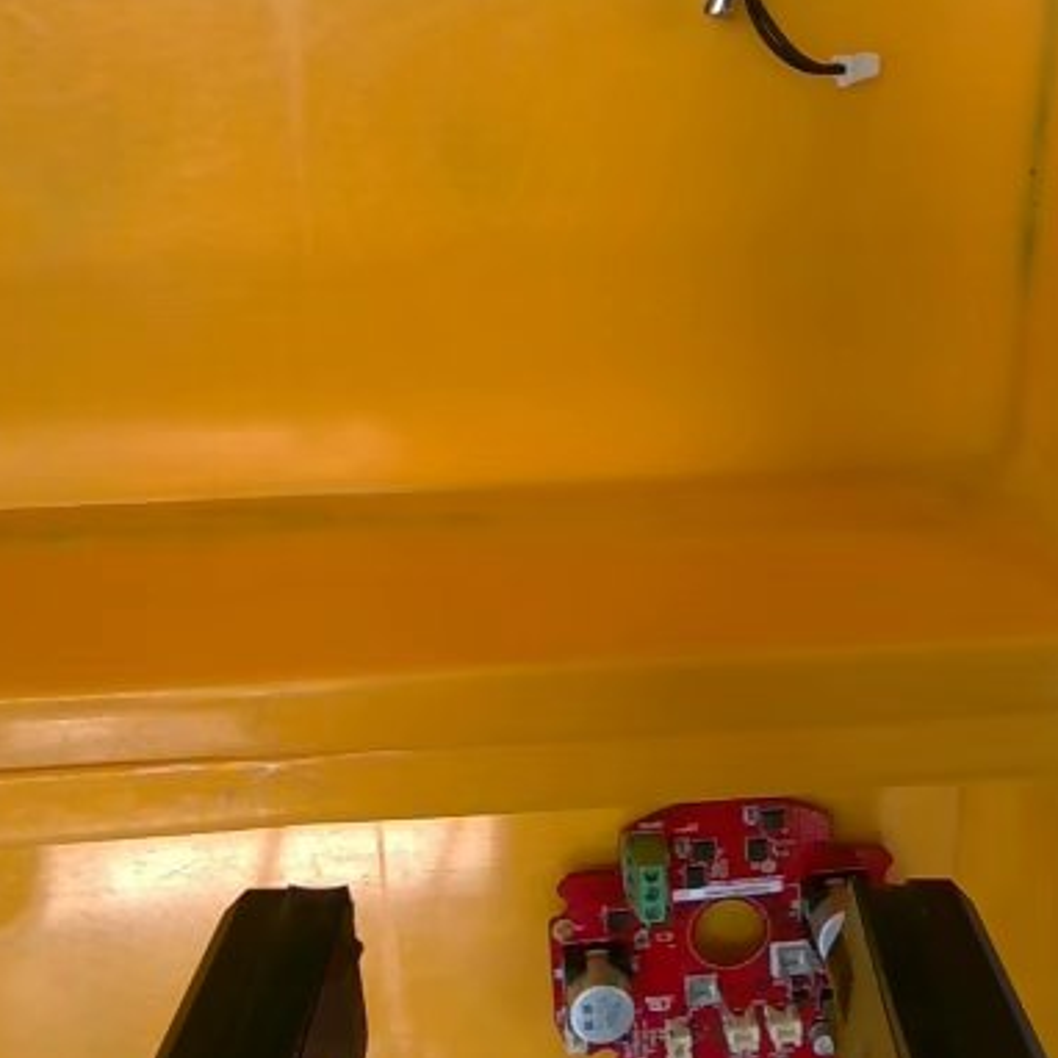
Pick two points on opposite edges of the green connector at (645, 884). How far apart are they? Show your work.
Real size ≈ 2.3 cm
Edges: (645, 832), (645, 923)
Size in the image = 923 - 832 = 91 px
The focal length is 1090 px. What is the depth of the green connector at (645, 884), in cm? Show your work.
Distance = focal length * real size / size in the image = 1090 * 2.3 / 91 = 27.5 cm
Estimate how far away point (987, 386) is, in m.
0.243
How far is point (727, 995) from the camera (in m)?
0.280
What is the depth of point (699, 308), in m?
0.233
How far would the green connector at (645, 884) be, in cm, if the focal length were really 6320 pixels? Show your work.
Distance = focal length * real size / size in the image = 6320 * 2.3 / 91 = 159.7 cm
